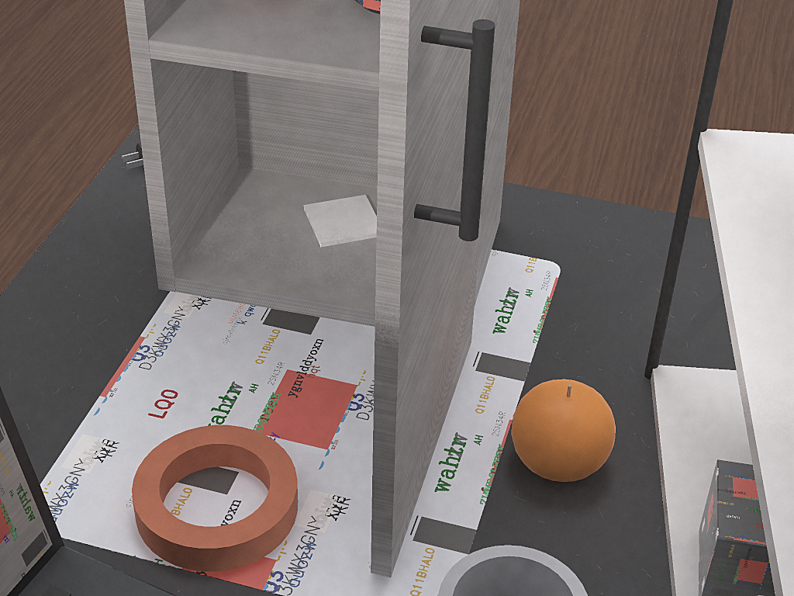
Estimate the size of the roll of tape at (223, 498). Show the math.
Physical size ≈ 11.2 cm
Edges: (132, 498), (297, 498)
Size in the image = 297 - 132 = 165 px
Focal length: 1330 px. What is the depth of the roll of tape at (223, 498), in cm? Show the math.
Depth = focal length × physical size / size in the image = 1330 × 11.2 / 165 = 90.3 cm
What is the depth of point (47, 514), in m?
0.870
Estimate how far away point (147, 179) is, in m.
1.039
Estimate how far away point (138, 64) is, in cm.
97.2
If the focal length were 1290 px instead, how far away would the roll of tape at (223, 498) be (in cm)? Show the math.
Depth = focal length × physical size / size in the image = 1290 × 11.2 / 165 = 87.6 cm
